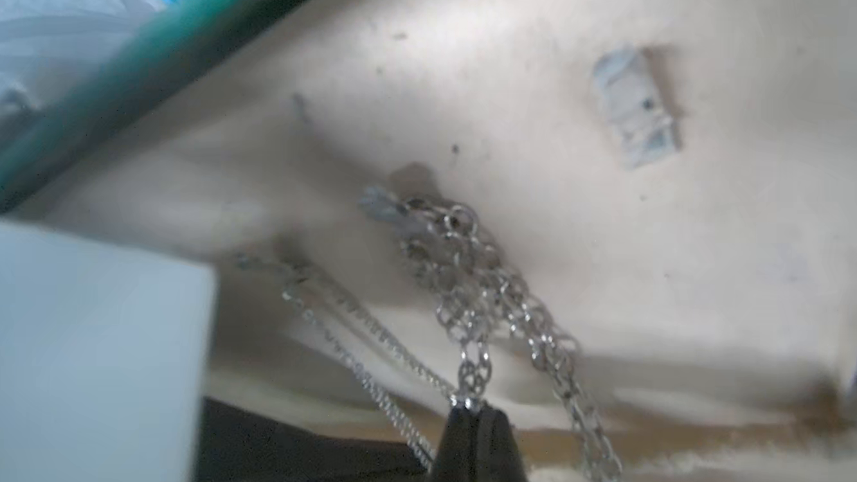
Operator: Tell me the distance between the camera and the empty hook. No need to be exact. Write numbers in words.
Robot: Six centimetres
